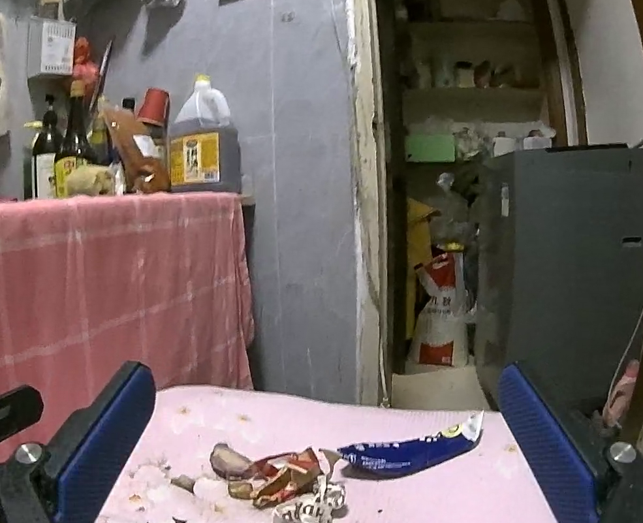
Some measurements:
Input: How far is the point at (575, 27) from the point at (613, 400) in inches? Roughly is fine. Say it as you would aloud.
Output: Sixty-two inches
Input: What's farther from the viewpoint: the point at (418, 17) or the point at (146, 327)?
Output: The point at (418, 17)
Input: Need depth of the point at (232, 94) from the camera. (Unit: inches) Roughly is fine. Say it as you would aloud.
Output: Thirty inches
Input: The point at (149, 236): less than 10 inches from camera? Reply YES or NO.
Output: NO
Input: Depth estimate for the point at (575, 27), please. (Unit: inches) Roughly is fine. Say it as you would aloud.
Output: Fifty-two inches
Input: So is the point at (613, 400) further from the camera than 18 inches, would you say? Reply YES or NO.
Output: YES
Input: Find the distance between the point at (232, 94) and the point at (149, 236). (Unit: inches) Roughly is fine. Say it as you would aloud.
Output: Seventeen inches
